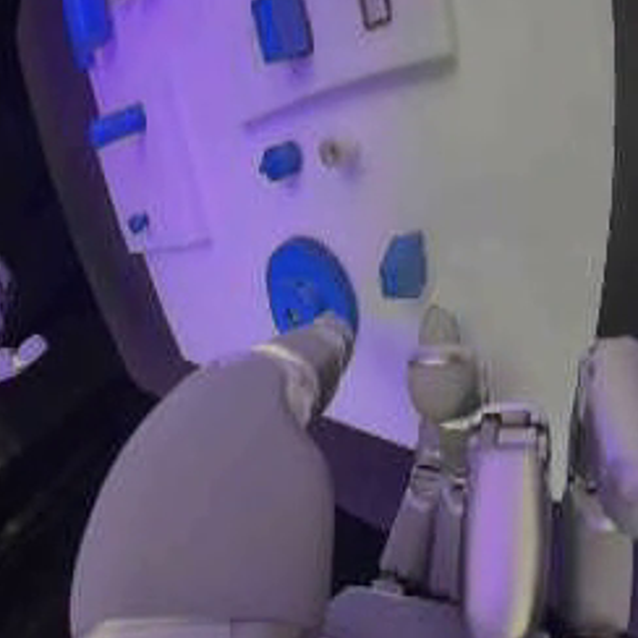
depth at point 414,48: 11.1 cm.
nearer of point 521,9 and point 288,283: Point 521,9.
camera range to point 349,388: 22.7 cm.
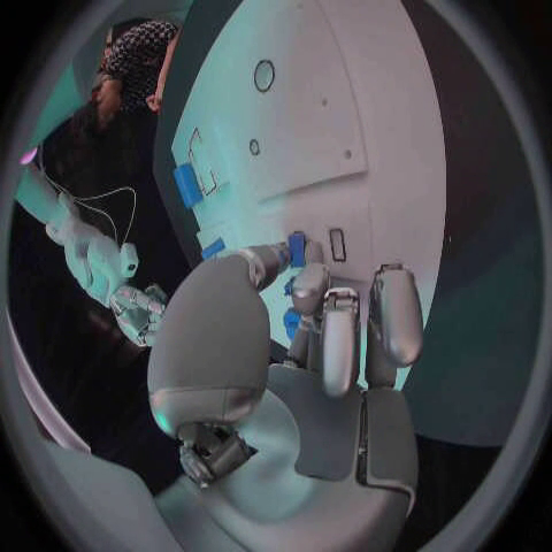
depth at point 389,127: 6.2 cm.
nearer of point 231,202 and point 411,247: Point 411,247.
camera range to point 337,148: 8.3 cm.
